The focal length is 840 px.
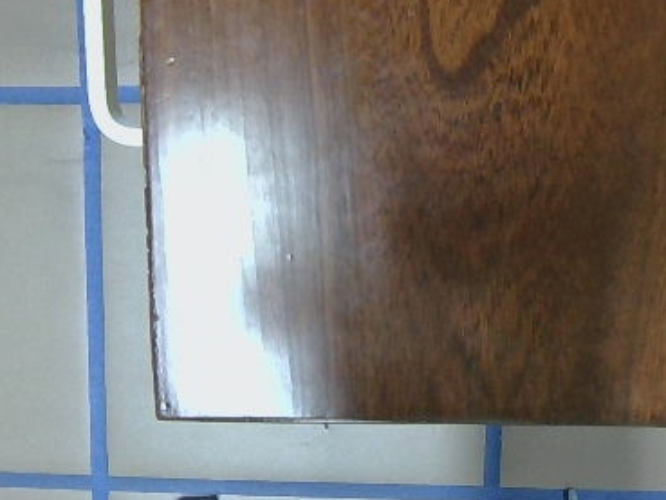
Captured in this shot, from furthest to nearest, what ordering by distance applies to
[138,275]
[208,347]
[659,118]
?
[138,275] → [208,347] → [659,118]

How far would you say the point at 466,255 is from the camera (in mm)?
279

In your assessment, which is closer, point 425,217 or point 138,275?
point 425,217

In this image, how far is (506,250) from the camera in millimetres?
277

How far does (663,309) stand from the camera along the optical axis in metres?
0.28

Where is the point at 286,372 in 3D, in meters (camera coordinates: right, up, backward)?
(-0.016, -0.042, -0.292)

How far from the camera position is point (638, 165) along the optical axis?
0.27 meters

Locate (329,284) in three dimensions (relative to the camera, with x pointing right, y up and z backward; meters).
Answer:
(-0.001, -0.012, -0.285)

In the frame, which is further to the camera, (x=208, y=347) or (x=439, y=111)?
(x=208, y=347)

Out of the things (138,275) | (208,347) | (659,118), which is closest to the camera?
(659,118)

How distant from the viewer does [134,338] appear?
1.711 ft

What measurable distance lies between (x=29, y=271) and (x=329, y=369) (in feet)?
0.96

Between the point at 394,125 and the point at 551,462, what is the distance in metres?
0.32

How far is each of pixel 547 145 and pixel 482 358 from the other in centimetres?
7.6

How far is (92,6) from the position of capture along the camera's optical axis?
0.33 meters

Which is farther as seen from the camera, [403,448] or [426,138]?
[403,448]

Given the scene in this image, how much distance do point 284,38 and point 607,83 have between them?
0.11m

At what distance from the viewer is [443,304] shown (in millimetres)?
283

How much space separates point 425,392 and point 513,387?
3.0cm

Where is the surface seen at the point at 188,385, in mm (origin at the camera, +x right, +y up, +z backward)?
(-49, -46, -296)

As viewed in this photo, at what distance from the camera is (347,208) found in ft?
0.92

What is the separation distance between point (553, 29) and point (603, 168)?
48 mm

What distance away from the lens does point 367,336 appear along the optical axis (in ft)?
0.94
